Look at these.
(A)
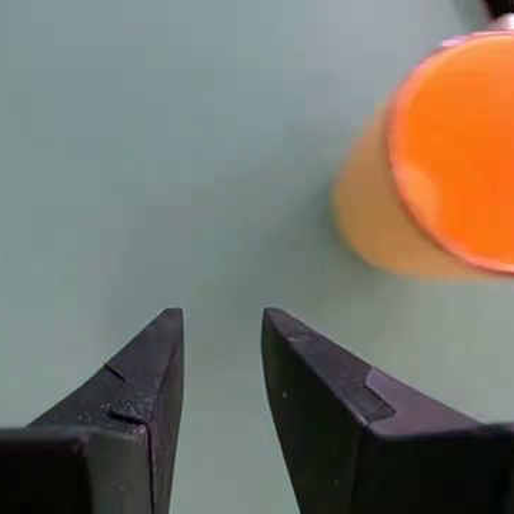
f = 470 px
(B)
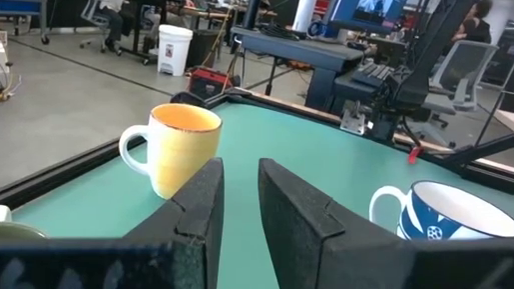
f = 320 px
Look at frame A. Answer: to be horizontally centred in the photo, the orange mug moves left.
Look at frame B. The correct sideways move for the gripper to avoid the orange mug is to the right.
